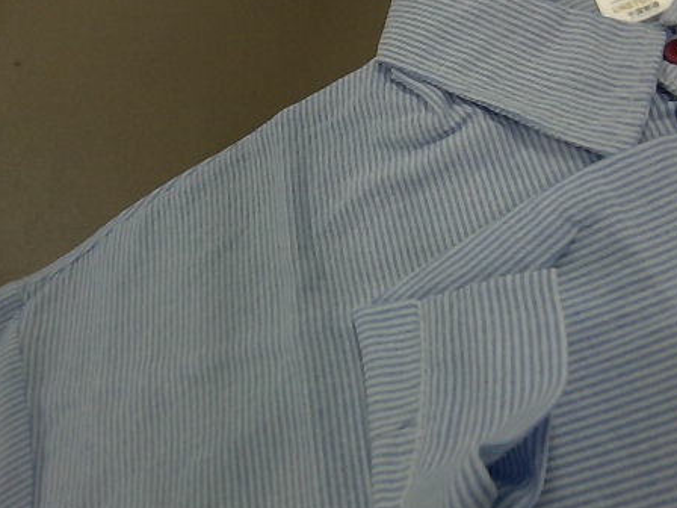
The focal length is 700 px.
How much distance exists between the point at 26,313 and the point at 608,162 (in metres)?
0.227

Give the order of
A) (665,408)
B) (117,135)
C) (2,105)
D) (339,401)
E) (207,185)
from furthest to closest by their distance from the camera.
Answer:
(2,105) → (117,135) → (207,185) → (339,401) → (665,408)

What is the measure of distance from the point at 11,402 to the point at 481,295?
181mm

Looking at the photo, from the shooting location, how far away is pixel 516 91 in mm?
241

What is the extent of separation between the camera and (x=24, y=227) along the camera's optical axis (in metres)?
0.318

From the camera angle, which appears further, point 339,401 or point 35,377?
point 35,377

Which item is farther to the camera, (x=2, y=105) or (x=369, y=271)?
(x=2, y=105)

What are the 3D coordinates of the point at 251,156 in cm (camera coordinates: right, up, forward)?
(-3.5, 3.9, 28.0)

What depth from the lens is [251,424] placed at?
0.231 m

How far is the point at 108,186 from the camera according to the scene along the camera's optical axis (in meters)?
0.308

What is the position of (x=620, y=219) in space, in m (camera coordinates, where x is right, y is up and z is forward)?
(0.085, 0.010, 0.206)

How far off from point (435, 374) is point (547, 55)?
12.2cm

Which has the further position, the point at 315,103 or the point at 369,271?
the point at 315,103

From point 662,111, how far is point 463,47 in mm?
75

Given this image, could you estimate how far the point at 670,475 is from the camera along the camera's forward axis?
0.177 meters

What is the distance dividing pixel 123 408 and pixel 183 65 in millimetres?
157

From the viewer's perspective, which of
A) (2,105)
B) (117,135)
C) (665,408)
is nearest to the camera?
(665,408)

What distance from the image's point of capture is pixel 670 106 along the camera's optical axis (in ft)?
0.715

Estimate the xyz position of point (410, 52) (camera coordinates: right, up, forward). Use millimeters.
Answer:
(27, 77, 262)

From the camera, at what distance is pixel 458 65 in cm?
25.3

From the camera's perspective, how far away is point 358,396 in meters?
0.222

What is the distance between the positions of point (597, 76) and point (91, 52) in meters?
0.250

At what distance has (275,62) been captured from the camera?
0.300m
